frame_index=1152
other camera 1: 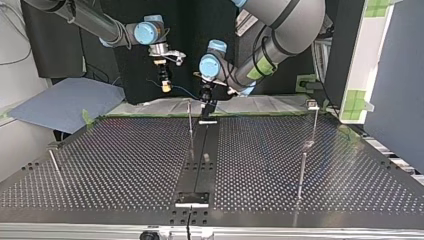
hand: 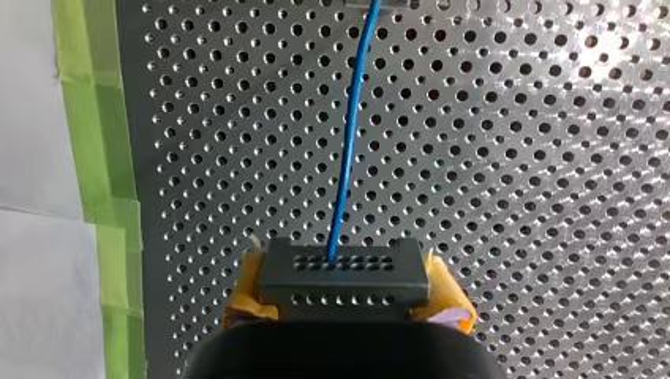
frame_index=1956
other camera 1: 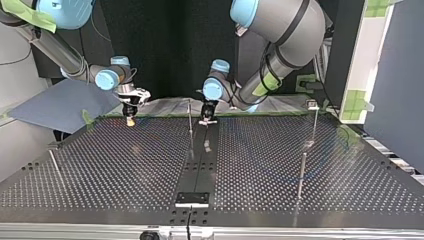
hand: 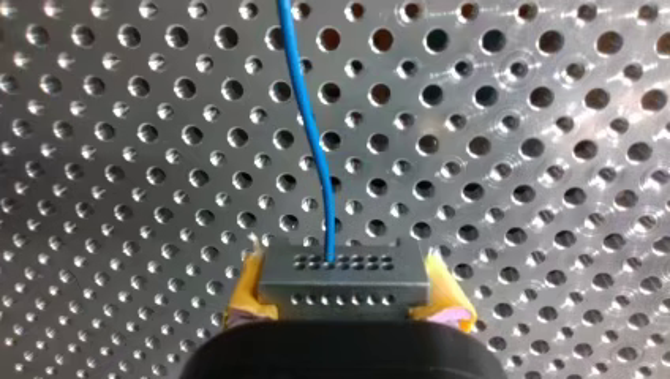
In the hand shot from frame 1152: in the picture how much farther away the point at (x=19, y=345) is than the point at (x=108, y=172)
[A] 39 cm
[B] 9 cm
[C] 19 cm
B
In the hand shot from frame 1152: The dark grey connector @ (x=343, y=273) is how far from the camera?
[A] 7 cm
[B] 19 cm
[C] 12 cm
C
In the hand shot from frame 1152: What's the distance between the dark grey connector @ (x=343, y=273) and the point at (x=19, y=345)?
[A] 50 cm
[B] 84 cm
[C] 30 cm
A
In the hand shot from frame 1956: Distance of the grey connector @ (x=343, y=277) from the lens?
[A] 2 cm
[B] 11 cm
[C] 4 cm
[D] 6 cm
B
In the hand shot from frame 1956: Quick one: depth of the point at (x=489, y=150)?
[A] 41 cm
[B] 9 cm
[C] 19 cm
C
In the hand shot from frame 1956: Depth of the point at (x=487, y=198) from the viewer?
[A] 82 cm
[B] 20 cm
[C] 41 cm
B
